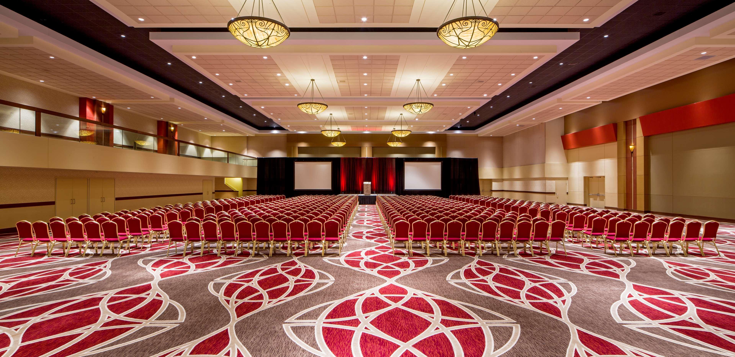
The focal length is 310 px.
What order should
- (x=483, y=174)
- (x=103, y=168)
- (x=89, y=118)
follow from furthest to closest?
(x=483, y=174)
(x=89, y=118)
(x=103, y=168)

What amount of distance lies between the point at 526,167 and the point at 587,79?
11.1 m

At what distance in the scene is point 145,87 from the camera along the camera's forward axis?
482 inches

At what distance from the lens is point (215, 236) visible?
6.67 metres

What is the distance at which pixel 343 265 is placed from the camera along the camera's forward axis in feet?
19.2

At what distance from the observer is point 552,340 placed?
3.03m

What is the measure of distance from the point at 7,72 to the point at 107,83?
2648mm

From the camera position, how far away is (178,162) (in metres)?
14.6

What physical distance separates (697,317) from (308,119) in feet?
62.2

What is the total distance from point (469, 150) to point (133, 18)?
24.1m

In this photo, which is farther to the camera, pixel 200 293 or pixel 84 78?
pixel 84 78

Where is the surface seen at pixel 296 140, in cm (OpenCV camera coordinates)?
(-604, -327, 2648)

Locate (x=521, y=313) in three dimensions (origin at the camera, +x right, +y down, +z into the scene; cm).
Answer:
(180, 159, 364)

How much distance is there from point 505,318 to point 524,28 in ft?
28.3

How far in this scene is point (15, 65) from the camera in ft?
30.9

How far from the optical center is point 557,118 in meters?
19.1

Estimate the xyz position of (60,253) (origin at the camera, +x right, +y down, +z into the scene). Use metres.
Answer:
(-6.86, 1.67, 6.91)

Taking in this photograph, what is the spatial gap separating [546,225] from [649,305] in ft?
9.33

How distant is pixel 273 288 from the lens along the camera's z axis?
451 cm

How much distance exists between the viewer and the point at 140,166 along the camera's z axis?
39.7 ft

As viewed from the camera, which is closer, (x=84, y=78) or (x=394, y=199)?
(x=84, y=78)

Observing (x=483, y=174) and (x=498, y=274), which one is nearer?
(x=498, y=274)

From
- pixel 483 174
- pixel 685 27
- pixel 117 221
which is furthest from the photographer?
pixel 483 174
